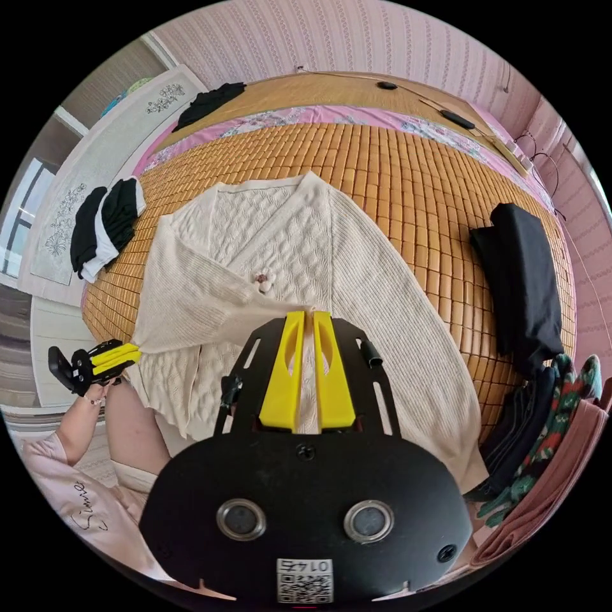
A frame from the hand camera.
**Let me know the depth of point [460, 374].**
0.225 m.

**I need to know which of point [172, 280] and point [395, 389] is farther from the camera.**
Point [172, 280].

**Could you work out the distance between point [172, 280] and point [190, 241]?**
0.100 m.

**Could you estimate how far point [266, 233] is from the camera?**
0.324 m.

